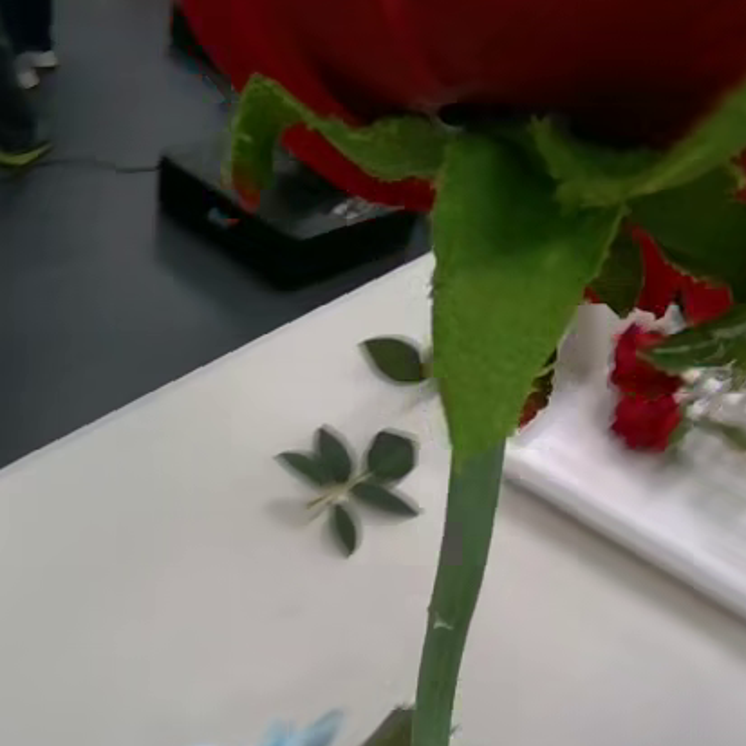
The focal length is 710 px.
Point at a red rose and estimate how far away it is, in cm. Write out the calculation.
Position in the image: (640, 423)
Opposite edges: (611, 423), (680, 423)
Size in the image = 680 - 611 = 69 px
Real size ≈ 6.5 cm
Distance = focal length · real size / size in the image = 710 · 6.5 / 69 = 66.9 cm
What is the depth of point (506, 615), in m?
0.527
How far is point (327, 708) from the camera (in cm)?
43.0
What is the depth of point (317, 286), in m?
2.206
